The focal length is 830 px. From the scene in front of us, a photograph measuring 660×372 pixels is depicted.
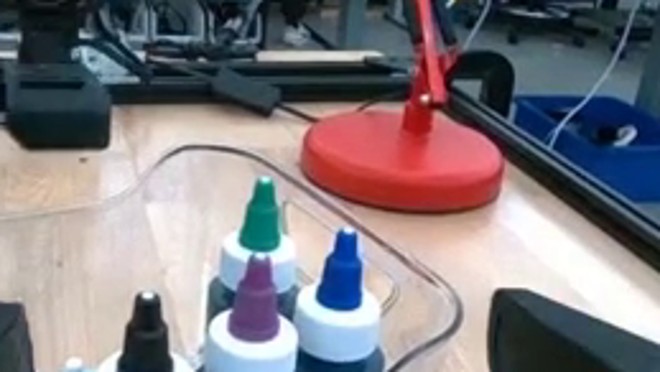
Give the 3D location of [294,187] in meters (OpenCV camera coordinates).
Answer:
(-0.028, 0.001, 0.599)

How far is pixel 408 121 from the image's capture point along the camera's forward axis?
64.3 cm

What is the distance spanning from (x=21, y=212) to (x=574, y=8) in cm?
374.7

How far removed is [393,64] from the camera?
85.3 centimetres

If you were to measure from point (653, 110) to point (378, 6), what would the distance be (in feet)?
3.438

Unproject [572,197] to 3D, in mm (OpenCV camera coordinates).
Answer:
(168, 8, 628)

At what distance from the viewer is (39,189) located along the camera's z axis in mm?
546

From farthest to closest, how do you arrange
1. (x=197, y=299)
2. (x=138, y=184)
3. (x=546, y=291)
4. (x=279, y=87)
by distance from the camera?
(x=279, y=87), (x=138, y=184), (x=546, y=291), (x=197, y=299)

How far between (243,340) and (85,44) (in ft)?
1.954

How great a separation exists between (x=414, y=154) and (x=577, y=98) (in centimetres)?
259.4

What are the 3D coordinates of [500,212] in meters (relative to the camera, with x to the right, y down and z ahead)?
(0.114, 0.018, 0.599)

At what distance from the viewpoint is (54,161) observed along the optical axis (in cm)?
59.1

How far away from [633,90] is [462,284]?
330.4 cm

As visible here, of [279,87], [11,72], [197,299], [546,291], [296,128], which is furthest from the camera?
[279,87]

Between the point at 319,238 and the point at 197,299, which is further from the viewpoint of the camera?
the point at 319,238

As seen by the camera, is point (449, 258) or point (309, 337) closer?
point (309, 337)

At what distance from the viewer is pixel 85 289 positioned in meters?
0.439

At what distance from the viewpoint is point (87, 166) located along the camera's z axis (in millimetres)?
593

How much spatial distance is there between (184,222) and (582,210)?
11.07 inches

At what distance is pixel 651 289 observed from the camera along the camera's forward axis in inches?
20.48

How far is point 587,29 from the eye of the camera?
4.031 m

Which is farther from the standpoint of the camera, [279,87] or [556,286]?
[279,87]

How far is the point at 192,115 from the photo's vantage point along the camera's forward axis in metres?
0.718
